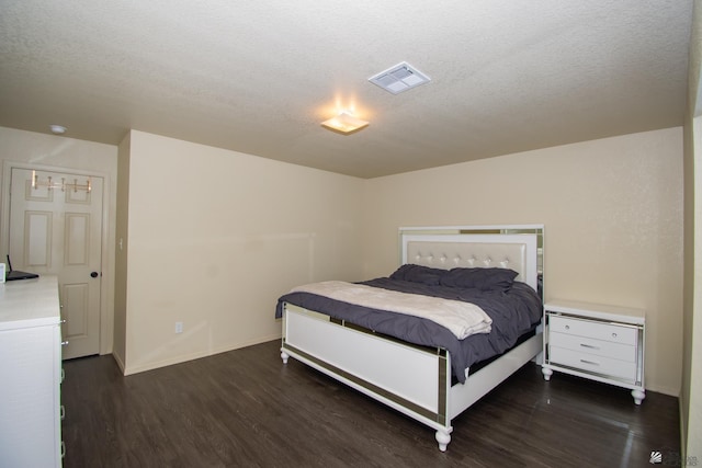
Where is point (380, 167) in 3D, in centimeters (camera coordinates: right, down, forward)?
(42, -96, 466)

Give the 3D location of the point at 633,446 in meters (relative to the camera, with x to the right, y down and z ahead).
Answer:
(1.90, 1.43, 2.18)

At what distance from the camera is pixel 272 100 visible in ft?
8.04

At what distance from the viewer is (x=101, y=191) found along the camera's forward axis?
3719 millimetres

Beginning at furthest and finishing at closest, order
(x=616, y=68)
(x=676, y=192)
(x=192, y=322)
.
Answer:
(x=192, y=322) > (x=676, y=192) > (x=616, y=68)

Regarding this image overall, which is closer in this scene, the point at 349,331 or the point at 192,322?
the point at 349,331

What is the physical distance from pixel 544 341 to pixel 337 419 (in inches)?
88.4

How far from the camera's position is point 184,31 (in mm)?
1645

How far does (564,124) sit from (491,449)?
8.82ft

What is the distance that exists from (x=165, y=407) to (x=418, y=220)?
3729 millimetres

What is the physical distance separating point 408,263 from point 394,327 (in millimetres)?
2513

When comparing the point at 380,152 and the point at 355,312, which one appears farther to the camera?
the point at 380,152

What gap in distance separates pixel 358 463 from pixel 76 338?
3.48 meters

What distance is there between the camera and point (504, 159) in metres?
3.96

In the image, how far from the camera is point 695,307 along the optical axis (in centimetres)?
160

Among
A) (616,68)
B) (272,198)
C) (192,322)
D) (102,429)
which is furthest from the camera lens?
(272,198)

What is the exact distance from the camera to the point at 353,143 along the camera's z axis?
140 inches

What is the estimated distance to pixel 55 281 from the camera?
2570 mm

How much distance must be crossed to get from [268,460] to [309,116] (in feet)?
8.37

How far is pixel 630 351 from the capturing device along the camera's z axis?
2.77 meters

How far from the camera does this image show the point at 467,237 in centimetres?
423

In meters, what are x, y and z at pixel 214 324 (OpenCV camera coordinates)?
(-1.60, 1.07, 3.80)

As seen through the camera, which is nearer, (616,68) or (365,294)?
(616,68)
